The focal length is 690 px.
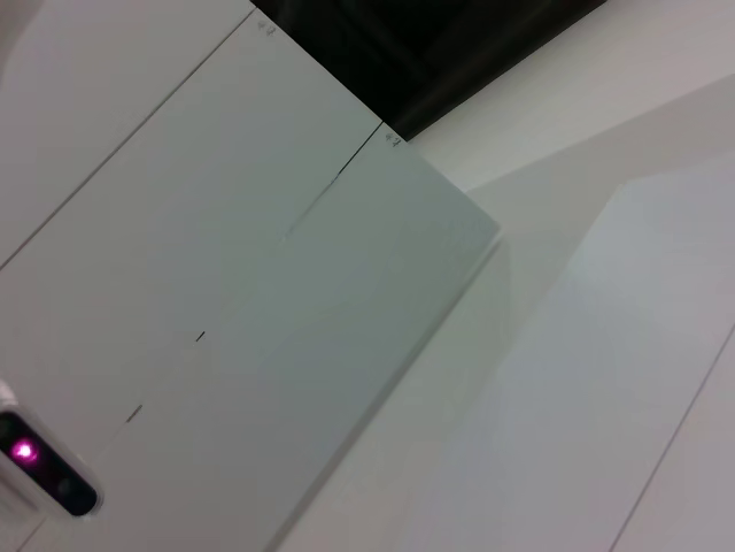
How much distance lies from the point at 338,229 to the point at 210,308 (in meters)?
0.240

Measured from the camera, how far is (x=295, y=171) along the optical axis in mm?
1117

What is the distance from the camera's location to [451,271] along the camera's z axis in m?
1.188

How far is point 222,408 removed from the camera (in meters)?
1.045

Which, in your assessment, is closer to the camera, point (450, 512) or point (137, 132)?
point (450, 512)

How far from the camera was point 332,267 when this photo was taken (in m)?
1.123

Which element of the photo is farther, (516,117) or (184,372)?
(516,117)

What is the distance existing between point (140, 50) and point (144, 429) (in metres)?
0.561

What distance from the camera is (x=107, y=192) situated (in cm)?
101.9

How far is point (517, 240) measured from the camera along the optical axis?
43.71 inches

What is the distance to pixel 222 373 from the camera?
1050 mm

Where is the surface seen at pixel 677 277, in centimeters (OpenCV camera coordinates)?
(31.1, -0.2, 72.3)

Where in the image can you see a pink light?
(25, 457)

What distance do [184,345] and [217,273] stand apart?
119 millimetres

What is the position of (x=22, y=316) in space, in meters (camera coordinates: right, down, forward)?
(-0.486, 0.051, 0.967)

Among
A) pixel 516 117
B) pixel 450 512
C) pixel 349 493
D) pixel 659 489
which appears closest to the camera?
pixel 659 489

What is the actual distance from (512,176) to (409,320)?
1.241 feet

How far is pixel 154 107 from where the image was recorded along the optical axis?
1.051 meters
